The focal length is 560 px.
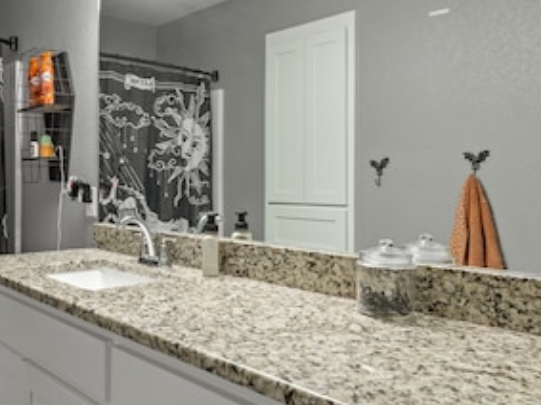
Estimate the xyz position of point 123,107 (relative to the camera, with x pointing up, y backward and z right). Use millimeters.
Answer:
(369, -2117, -576)

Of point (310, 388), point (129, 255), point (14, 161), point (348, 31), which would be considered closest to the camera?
point (310, 388)

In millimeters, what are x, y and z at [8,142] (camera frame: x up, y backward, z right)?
(318, -2751, -1375)

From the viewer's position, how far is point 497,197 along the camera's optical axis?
124 centimetres

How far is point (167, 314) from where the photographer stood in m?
1.17

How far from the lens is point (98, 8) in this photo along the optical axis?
2170 millimetres

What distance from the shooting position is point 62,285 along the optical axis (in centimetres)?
144

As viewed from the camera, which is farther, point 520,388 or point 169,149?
point 169,149

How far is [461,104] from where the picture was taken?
127 centimetres

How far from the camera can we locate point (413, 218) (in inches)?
53.0

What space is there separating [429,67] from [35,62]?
5.78ft

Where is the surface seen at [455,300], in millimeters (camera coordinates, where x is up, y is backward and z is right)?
(-200, -1253, 363)

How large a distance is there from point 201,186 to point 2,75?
58.5 inches

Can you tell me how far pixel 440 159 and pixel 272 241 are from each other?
0.53 m

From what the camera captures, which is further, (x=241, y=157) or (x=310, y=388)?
(x=241, y=157)

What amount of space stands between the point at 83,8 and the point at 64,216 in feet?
2.95

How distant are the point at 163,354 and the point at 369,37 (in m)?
0.88

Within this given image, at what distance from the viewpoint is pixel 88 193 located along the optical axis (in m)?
2.26

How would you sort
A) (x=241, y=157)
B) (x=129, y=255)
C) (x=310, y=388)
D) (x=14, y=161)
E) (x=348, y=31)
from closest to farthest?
(x=310, y=388) → (x=348, y=31) → (x=241, y=157) → (x=129, y=255) → (x=14, y=161)

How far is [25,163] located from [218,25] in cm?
132

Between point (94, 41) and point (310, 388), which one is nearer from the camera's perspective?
point (310, 388)

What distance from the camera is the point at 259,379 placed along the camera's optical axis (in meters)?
0.82

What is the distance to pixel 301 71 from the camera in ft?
5.09
